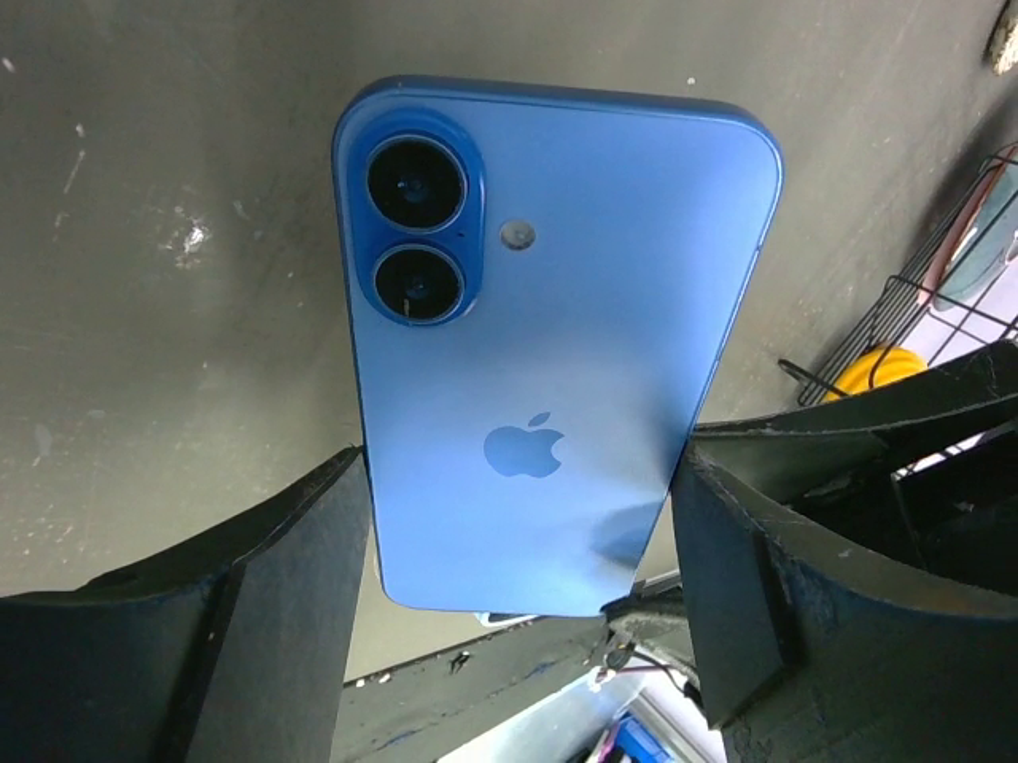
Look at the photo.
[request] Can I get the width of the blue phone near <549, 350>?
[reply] 2.7 inches
